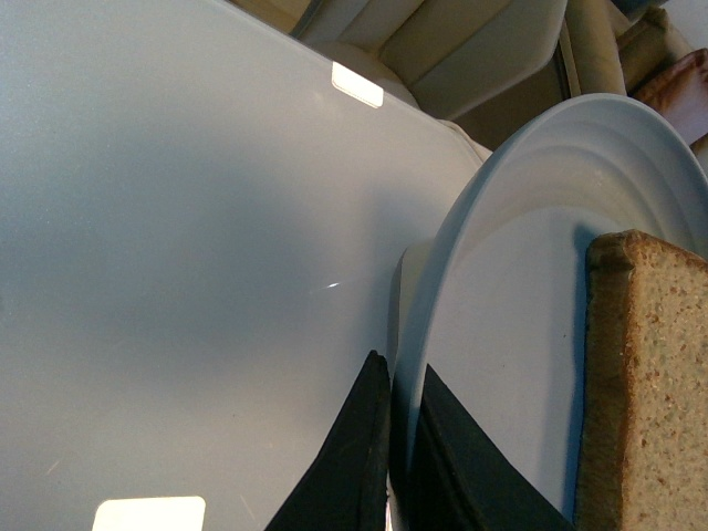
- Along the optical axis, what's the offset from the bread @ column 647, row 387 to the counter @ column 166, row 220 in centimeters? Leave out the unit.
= 23.9
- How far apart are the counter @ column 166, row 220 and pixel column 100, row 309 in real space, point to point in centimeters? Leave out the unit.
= 9.2
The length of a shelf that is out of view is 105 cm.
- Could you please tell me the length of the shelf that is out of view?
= The shelf that is out of view is 105 cm long.
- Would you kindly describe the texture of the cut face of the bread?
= It looks porous and crumbly, with small darker flecks.
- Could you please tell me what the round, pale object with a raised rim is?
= A plate
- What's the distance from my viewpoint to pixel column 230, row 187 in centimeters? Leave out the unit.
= 42.2
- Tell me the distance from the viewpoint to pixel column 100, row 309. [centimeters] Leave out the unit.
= 32.9
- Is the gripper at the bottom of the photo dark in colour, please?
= Yes, the gripper is dark.
